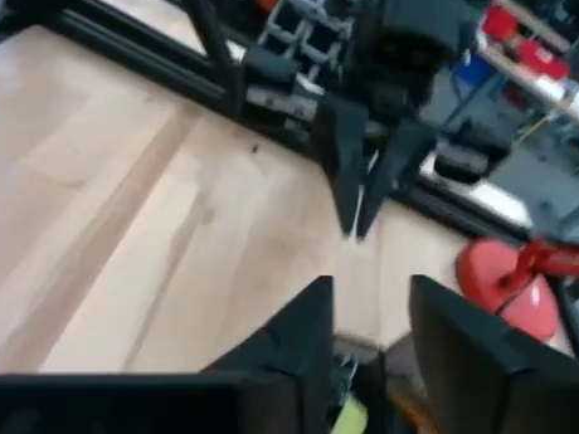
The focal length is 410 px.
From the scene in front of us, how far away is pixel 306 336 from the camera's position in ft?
0.229

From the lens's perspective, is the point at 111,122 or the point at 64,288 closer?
the point at 64,288

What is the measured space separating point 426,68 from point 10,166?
0.310 metres

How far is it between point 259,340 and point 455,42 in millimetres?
211

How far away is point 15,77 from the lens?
387 mm

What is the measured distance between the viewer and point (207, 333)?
30.8 cm

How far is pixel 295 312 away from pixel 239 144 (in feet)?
1.310

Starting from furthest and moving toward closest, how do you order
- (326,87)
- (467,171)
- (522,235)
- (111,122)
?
(522,235) → (111,122) → (467,171) → (326,87)

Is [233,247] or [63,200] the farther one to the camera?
[233,247]

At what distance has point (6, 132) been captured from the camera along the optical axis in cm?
34.6

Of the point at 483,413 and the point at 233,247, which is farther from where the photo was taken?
the point at 233,247

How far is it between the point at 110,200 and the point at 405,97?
24.6cm

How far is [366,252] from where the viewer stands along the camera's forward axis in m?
0.440

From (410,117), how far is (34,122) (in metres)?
0.311

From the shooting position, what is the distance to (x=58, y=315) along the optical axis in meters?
0.275

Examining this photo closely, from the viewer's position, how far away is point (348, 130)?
0.814 feet

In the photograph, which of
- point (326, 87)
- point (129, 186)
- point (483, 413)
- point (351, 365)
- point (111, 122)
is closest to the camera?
point (483, 413)

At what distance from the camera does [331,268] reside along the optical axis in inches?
15.88

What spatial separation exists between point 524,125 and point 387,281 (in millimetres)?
3601

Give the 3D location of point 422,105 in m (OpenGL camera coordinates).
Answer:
(0.089, 0.075, -0.264)

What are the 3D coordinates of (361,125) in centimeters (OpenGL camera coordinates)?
(4.5, 5.7, -25.0)

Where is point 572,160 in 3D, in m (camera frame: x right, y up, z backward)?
(2.579, 0.520, -3.459)

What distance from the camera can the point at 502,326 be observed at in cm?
6.9
